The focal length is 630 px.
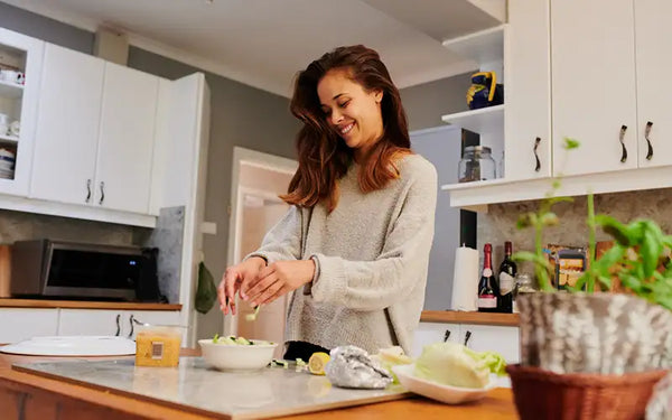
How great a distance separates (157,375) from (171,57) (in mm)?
4004

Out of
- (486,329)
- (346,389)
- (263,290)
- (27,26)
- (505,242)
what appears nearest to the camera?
(346,389)

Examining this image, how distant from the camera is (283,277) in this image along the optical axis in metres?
1.09

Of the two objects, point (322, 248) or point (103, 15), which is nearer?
point (322, 248)

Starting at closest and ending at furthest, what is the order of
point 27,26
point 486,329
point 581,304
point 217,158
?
point 581,304 < point 486,329 < point 27,26 < point 217,158

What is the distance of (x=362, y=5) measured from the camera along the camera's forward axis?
149 inches

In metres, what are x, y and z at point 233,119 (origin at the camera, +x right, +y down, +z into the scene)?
(-0.80, -0.71, 4.93)

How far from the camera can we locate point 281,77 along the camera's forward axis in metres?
5.12

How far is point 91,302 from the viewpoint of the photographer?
338cm

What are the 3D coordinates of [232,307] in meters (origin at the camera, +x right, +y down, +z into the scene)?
(-0.21, 0.19, 1.25)

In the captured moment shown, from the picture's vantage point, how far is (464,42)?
331 cm

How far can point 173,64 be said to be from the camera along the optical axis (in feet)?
15.2

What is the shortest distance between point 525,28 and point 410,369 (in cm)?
259

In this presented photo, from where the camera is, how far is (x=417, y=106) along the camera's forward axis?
4914 mm

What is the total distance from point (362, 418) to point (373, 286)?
1.68ft

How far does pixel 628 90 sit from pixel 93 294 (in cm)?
295

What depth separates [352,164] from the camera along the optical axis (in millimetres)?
1608

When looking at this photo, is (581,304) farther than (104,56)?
No

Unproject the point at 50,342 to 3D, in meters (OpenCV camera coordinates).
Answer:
(-0.63, 0.29, 1.39)

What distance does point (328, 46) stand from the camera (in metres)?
4.49

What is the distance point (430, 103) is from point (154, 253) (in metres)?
2.32

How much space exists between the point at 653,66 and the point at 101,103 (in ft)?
10.00

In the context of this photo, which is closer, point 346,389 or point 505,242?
point 346,389
